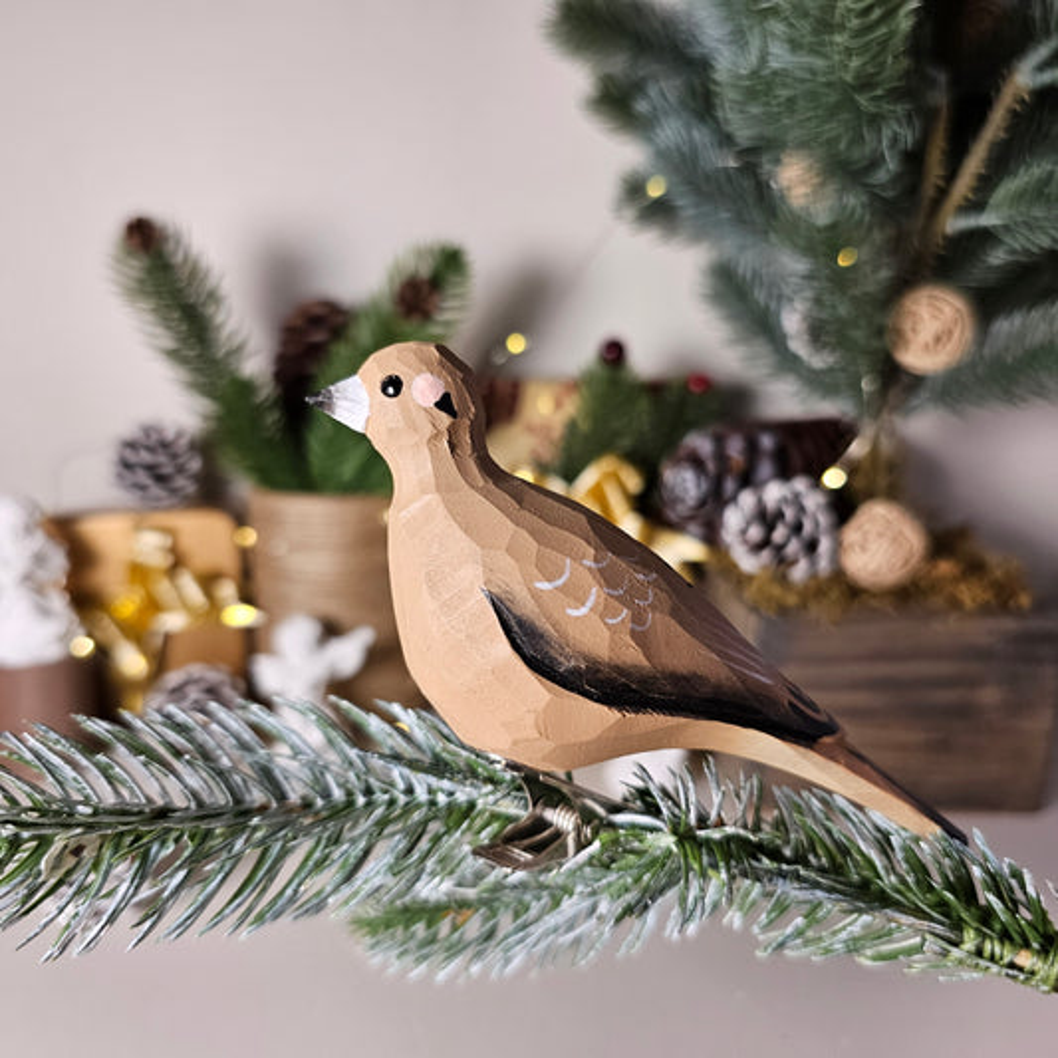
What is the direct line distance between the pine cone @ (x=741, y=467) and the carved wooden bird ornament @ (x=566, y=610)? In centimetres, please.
18.0 centimetres

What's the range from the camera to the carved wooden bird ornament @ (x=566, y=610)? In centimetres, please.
30.2 centimetres

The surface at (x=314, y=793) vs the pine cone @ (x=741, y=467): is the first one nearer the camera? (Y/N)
Y

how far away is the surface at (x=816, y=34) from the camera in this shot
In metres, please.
0.390 metres

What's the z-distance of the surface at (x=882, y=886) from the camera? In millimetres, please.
289 millimetres

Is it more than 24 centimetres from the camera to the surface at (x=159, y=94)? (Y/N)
Y

